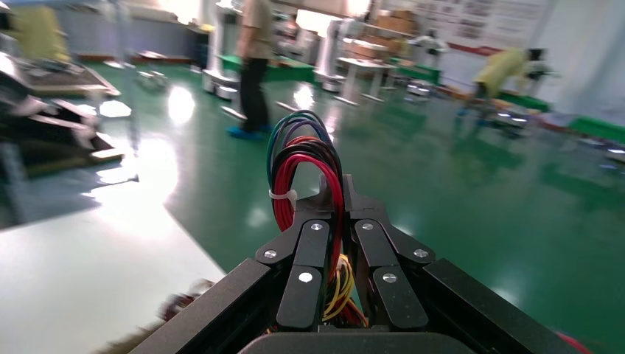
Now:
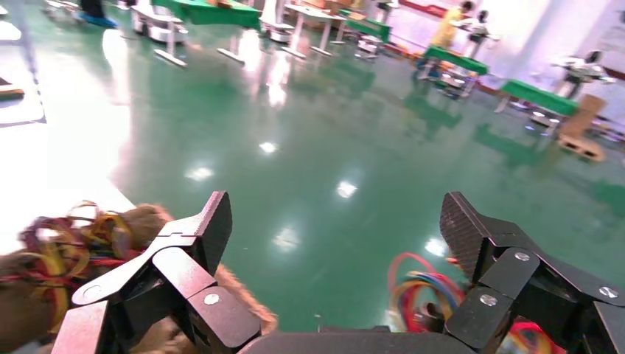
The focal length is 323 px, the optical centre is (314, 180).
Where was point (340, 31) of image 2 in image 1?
[389, 77]
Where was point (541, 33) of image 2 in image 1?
[610, 65]
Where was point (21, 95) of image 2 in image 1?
[121, 158]
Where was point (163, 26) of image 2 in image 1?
[230, 85]
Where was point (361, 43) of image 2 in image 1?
[411, 87]
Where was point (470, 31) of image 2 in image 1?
[527, 69]
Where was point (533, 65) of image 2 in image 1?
[604, 99]
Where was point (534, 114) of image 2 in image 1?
[611, 152]
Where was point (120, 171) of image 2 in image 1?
[193, 222]
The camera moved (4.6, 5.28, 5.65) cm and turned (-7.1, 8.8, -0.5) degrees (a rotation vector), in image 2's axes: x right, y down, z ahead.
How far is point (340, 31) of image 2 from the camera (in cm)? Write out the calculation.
In image 1: (389, 77)
Lens distortion: small
Corrected for the turn = (389, 77) rotated by (7.1, -8.8, 0.5) degrees = (342, 34)
Disparity in y = 34 - 31 = 3 px, too small to triangulate
Estimated depth ≈ 631.8 cm
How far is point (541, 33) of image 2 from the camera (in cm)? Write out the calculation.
In image 1: (610, 65)
Lens distortion: small
Corrected for the turn = (610, 65) rotated by (7.1, -8.8, 0.5) degrees = (542, 37)
Disparity in y = 37 - 33 = 4 px, too small to triangulate
Estimated depth ≈ 480.5 cm
